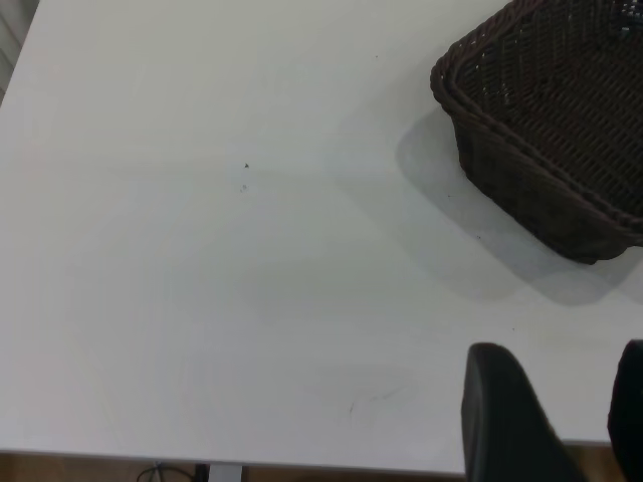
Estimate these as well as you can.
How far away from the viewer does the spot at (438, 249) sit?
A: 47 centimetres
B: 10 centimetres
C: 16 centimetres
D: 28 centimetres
A: 47 centimetres
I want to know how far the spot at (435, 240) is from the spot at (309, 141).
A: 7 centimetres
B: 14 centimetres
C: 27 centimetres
B: 14 centimetres
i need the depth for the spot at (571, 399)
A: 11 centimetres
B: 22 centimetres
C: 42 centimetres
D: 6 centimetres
C: 42 centimetres
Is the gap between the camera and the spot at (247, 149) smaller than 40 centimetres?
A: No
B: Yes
A: No
